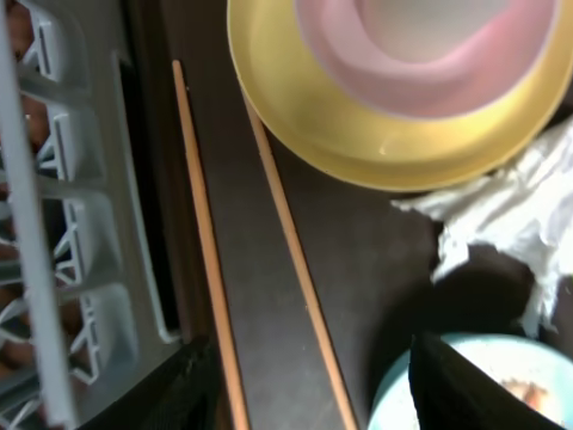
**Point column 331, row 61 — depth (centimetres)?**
The depth is 20.9 centimetres.

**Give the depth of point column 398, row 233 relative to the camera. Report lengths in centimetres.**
Around 21.6 centimetres.

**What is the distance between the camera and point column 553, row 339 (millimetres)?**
I'd say 208 millimetres.

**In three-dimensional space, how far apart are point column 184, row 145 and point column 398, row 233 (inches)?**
That's roughly 5.2 inches.

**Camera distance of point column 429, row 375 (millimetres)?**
I'd say 78 millimetres.

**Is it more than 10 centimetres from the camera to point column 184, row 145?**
yes

